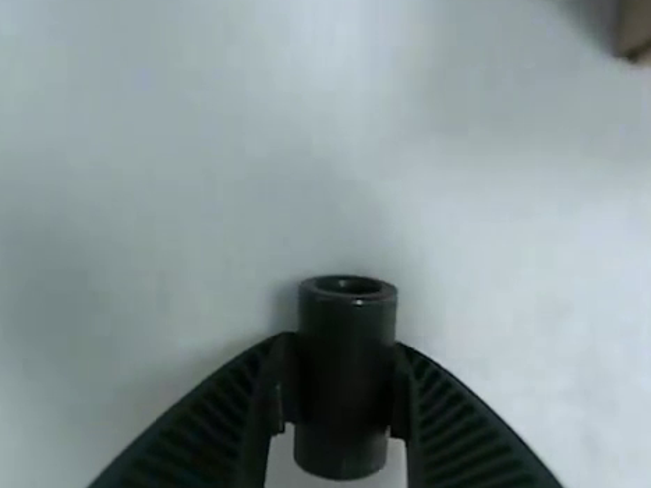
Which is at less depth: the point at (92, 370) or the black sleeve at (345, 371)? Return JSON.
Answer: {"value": "black sleeve at (345, 371)"}
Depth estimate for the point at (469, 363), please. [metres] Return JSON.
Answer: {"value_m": 0.136}
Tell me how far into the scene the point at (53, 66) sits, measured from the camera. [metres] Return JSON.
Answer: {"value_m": 0.134}
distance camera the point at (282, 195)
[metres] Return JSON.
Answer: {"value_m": 0.132}
